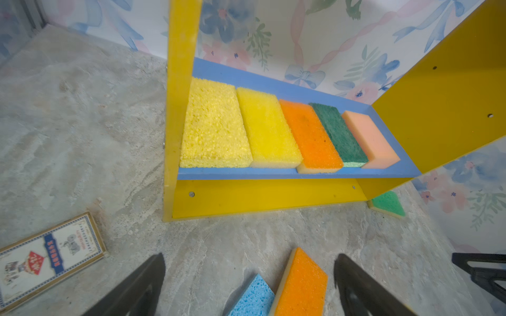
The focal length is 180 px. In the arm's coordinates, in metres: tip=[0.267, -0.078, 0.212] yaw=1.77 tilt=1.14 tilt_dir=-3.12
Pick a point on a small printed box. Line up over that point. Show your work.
Small printed box: pixel (49, 257)
Going straight down, the gripper lands at: (192, 289)
Offset right in the image ≈ -0.163 m
Offset up in the image ≈ 0.025 m
Image right, in the arm's axes = (cos(yaw), sin(yaw)) = (cos(1.77), sin(1.77)) = (-0.198, 0.980)
Image up, in the arm's axes = (-sin(yaw), cos(yaw)) = (-0.980, -0.198)
Move = offset right × image right + offset up × image up = -0.163 × (-0.198, 0.980) + 0.025 × (-0.980, -0.198) = (0.008, -0.165) m
Target = tip + move = (0.267, -0.078) + (0.008, -0.165) = (0.275, -0.243) m
Distance to move = √(0.008² + (-0.165)²) = 0.165 m
Already lined up (within 0.02 m)? 0.165 ≥ 0.02, so no
